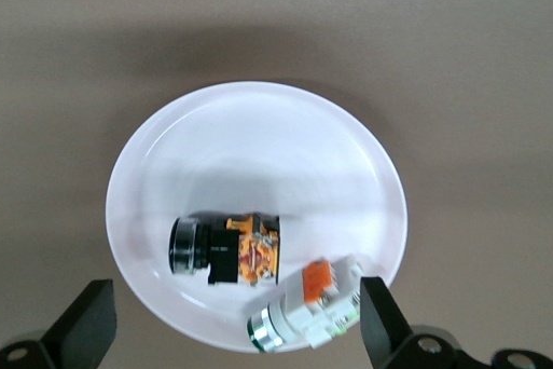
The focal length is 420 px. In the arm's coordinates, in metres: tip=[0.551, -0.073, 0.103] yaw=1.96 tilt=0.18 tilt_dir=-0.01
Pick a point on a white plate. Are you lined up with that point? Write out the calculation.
White plate: at (244, 147)
Spot straight below the gripper: (257, 180)
Gap right in the image ~ -0.008 m
Gap up in the image ~ 0.023 m
Image right, in the arm's axes = (cos(yaw), sin(yaw)) = (cos(1.96), sin(1.96)) = (-0.379, 0.925)
Image up, in the arm's axes = (-sin(yaw), cos(yaw)) = (-0.925, -0.379)
Move = gap right * image right + gap up * image up = -0.008 * (-0.379, 0.925) + 0.023 * (-0.925, -0.379) = (-0.018, -0.016) m
Goal = tip + move = (0.551, -0.073) + (-0.018, -0.016) = (0.533, -0.089) m
Length of the move = sqrt((-0.018)**2 + (-0.016)**2) = 0.024 m
Lined up (within 0.02 m)? 0.024 >= 0.02, so no
